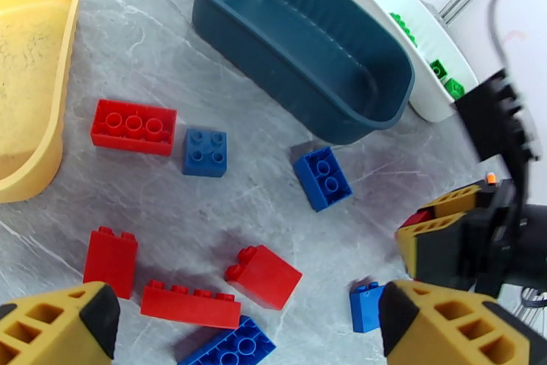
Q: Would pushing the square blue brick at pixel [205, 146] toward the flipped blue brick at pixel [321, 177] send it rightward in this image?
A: Yes
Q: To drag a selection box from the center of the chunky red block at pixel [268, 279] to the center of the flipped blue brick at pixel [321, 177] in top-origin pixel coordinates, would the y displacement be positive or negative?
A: Negative
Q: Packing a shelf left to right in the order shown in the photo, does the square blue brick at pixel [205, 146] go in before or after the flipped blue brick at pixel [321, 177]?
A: Before
